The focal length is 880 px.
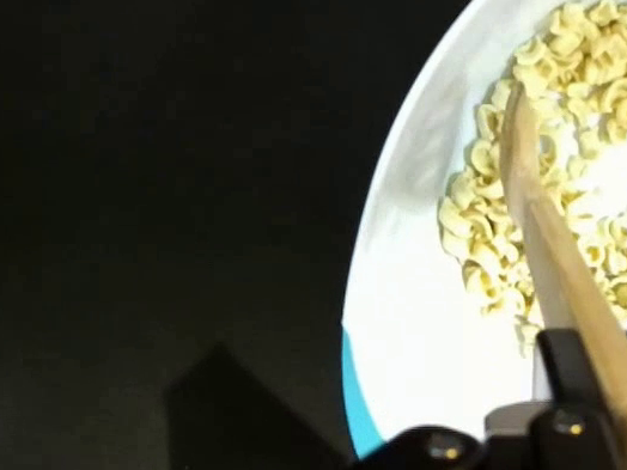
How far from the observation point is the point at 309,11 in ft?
1.453

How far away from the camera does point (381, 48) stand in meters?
0.450

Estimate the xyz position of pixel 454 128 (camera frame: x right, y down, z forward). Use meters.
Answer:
(0.070, -0.053, 0.436)

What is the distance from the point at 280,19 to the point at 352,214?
0.344 feet

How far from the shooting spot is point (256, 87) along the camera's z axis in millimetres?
454

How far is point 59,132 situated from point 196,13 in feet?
0.290

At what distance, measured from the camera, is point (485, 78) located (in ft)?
1.415

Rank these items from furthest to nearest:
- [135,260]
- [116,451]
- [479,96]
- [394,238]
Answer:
[116,451] → [135,260] → [479,96] → [394,238]

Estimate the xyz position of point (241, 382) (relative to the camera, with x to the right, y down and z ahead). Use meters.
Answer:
(-0.040, 0.084, 0.505)

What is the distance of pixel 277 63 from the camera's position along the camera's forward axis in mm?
450

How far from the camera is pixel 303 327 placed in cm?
49.6

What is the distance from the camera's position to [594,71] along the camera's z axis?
1.435 feet

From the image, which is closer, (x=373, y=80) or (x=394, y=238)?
(x=394, y=238)

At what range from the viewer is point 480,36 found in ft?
1.142

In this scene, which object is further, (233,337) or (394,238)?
(233,337)

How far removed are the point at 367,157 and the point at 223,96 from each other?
78 millimetres

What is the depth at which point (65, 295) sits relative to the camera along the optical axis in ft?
1.583

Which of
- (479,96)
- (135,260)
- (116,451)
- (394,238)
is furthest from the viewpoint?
(116,451)

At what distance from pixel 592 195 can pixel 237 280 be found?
197mm

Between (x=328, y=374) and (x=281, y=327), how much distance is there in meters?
0.041

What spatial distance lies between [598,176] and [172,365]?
0.839 ft

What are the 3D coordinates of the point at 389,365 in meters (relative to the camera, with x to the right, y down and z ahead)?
(0.031, 0.053, 0.353)
